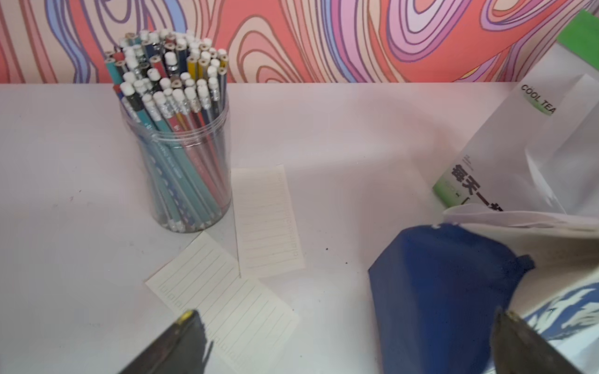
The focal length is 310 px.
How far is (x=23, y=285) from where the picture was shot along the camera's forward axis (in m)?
0.332

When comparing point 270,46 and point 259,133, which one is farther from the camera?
point 270,46

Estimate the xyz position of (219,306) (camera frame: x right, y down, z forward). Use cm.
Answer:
(-7.5, 10.9, 34.0)

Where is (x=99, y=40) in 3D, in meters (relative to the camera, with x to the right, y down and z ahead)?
(-0.261, -0.185, 0.444)

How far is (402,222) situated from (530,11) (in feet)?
1.786

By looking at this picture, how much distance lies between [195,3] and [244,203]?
268 mm

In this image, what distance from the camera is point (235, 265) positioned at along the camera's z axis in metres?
0.364

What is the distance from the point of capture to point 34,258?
0.346 m

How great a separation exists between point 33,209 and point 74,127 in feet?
0.359

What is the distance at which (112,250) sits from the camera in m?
0.357

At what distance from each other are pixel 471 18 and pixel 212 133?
1.860ft

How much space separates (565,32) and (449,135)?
0.897ft

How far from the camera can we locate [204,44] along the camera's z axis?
25.2cm

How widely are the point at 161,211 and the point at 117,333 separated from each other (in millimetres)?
104

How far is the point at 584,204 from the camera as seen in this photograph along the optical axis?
0.290 metres

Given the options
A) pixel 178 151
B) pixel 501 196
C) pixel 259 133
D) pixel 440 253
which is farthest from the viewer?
pixel 259 133

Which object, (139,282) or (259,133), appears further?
(259,133)

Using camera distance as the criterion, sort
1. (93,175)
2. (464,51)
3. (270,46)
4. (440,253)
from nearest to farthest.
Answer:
(440,253) → (93,175) → (270,46) → (464,51)

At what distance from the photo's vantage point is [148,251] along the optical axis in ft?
1.185

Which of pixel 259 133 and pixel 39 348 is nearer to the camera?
pixel 39 348

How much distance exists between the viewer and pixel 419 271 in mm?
238

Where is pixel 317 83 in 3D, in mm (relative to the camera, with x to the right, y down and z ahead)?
(36, -187, 587)

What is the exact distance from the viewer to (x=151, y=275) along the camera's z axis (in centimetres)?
34.9
